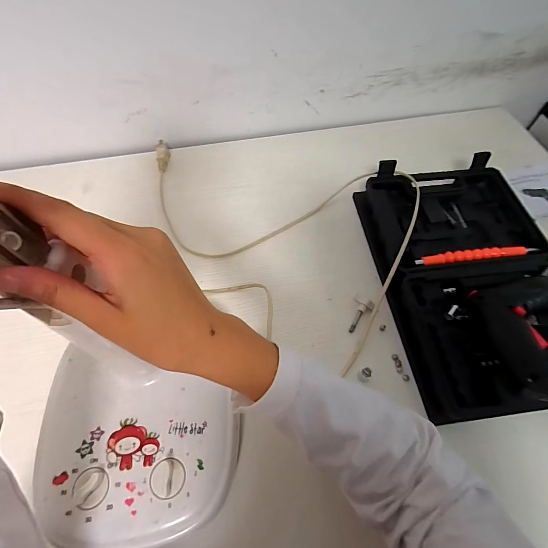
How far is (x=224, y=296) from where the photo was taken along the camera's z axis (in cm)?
41.6

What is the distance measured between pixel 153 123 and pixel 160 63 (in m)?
0.09

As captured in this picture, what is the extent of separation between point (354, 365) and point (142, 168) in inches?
17.76

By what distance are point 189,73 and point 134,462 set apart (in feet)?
1.69

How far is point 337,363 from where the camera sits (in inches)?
14.76

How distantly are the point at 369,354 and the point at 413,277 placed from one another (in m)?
0.11

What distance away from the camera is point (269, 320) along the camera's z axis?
1.106 feet

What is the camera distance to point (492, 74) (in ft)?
1.85

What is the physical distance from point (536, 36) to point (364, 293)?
531mm

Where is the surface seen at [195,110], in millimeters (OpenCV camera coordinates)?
(-132, -273, 521)

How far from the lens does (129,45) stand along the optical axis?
0.44 meters

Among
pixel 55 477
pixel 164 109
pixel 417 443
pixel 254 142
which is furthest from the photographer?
pixel 254 142

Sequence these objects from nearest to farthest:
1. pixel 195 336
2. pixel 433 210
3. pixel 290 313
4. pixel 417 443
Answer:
pixel 195 336 → pixel 417 443 → pixel 290 313 → pixel 433 210

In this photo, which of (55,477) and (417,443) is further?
(55,477)

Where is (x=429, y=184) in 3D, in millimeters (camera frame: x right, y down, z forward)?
(258, -149, 521)

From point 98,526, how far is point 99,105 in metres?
0.53

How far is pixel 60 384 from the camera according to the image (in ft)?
1.05

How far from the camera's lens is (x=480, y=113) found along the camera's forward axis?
590 mm

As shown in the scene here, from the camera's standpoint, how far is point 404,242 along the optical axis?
40.7 centimetres

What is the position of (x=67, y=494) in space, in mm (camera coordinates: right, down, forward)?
(-179, 191, 272)

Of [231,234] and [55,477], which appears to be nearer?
[55,477]

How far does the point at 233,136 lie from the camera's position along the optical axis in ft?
1.86

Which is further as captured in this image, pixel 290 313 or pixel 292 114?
pixel 292 114
